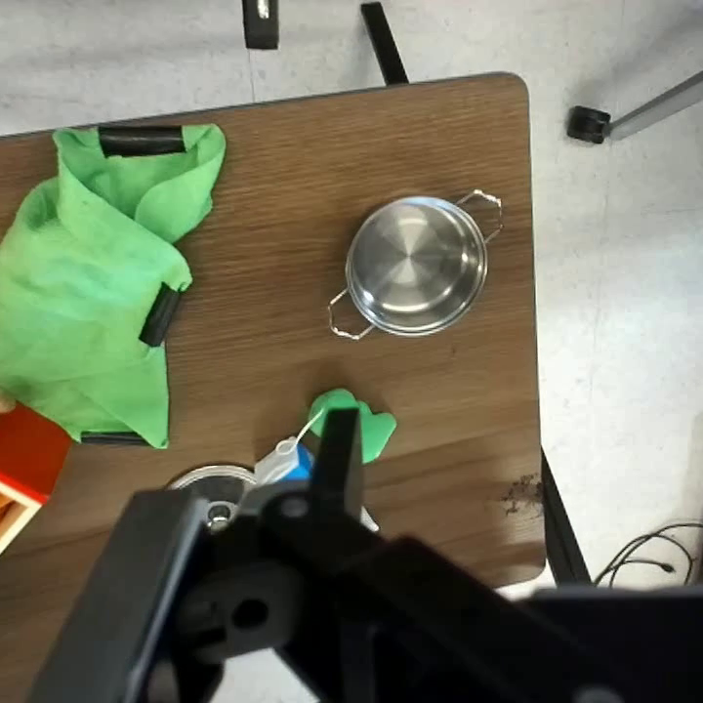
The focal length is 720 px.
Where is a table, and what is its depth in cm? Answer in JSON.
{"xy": [457, 382], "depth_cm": 56.6}
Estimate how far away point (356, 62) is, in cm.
110.1
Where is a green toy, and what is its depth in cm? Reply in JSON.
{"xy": [377, 433], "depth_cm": 55.2}
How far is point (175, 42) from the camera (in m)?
1.044
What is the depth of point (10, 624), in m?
0.564
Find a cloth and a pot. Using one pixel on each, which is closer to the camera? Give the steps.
Cloth: at (76, 293), depth ≈ 45.6 cm
Pot: at (410, 264), depth ≈ 51.1 cm
Comparison: 45.6 < 51.1
Closer: cloth
